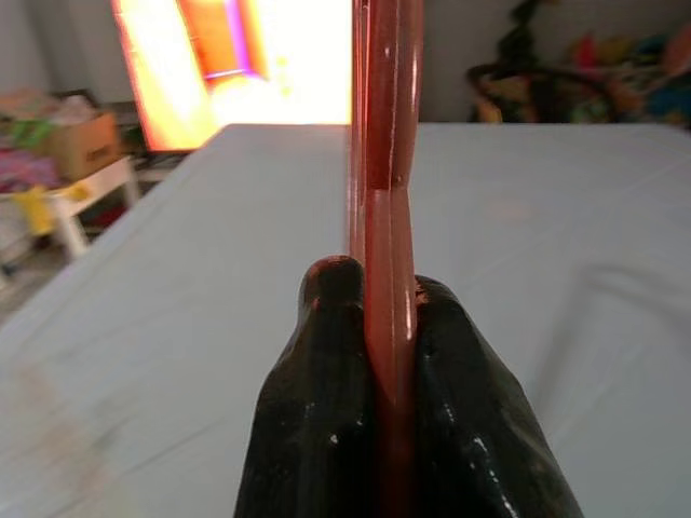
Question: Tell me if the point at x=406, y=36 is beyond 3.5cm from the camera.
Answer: yep

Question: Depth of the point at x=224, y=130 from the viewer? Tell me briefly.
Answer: 82.4cm or so.

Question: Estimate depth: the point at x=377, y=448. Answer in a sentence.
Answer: The camera is 6.4cm from the point at x=377, y=448.

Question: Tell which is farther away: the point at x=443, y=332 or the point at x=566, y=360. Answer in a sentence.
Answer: The more distant is the point at x=566, y=360.

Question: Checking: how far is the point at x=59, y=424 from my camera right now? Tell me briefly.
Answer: Roughly 23.3cm from the viewpoint.

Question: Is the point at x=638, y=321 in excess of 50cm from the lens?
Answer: nope

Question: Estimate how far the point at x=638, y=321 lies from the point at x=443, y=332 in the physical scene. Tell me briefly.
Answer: roughly 29.3cm

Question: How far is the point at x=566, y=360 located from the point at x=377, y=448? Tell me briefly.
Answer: Somewhere around 23.4cm.

